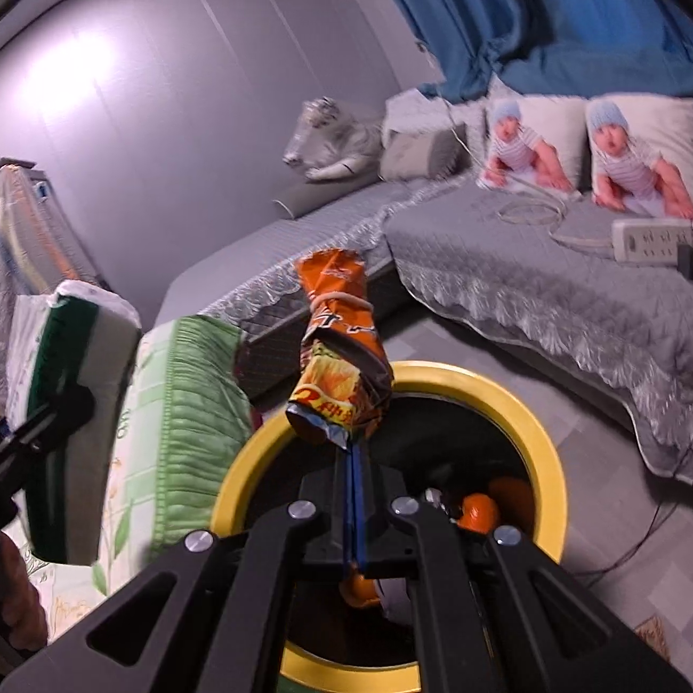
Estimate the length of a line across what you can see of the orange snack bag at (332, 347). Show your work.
Actual size: about 3.9 cm
Edge pixels: (300, 346), (384, 351)
Apparent size = sqrt((384 - 300)^2 + (351 - 346)^2) = 84 px
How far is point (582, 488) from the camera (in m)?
0.56
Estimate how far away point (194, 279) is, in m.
1.44
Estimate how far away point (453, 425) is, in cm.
27.8
